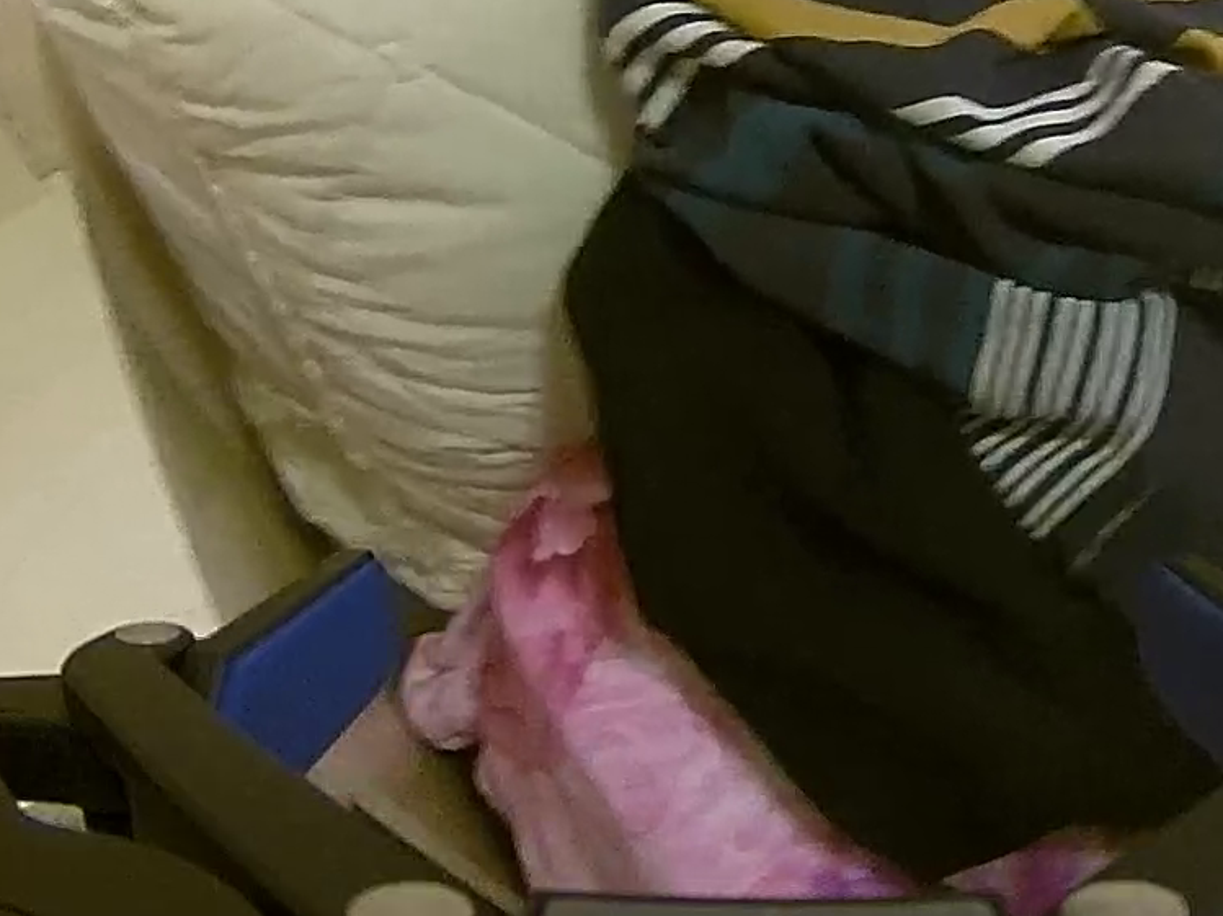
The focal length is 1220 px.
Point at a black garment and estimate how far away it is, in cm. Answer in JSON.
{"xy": [813, 528], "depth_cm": 43.2}
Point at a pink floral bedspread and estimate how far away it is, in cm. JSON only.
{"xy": [624, 779], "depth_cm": 47.1}
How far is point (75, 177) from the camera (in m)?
0.53
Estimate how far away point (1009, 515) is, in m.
0.42
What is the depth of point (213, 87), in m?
0.42
